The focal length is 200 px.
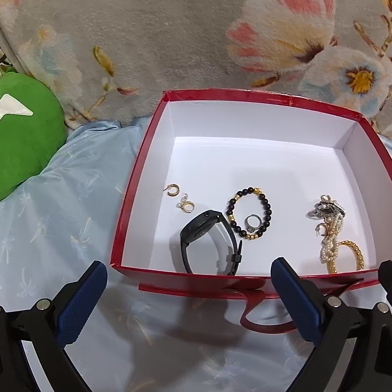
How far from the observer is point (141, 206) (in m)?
0.197

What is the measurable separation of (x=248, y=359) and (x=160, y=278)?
0.417 ft

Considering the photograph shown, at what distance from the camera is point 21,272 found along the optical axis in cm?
19.7

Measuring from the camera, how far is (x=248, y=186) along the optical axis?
0.886 ft

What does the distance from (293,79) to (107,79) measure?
342mm

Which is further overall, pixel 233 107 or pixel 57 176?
pixel 57 176

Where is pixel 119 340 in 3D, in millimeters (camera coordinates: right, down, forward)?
(-78, 149, 159)

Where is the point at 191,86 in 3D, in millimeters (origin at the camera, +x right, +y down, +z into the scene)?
(-6, -204, 337)

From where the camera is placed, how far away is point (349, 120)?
24.7 cm

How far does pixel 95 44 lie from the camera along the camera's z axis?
246mm

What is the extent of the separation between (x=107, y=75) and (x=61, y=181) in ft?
0.707

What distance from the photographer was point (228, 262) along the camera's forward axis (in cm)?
21.4

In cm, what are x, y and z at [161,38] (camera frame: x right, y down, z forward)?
(-5.2, -25.2, 24.8)

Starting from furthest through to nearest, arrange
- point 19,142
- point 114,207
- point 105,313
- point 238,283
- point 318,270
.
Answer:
point 19,142, point 114,207, point 318,270, point 105,313, point 238,283

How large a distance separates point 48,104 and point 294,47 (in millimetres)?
502

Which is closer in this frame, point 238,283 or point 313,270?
point 238,283

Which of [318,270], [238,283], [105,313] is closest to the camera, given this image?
[238,283]

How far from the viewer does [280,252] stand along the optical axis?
217 mm

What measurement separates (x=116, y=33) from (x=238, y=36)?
0.638ft

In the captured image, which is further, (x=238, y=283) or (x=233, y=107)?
(x=233, y=107)

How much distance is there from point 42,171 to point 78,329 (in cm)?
42.5

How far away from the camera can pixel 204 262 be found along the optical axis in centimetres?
21.6

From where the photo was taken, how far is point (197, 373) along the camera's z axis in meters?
0.139
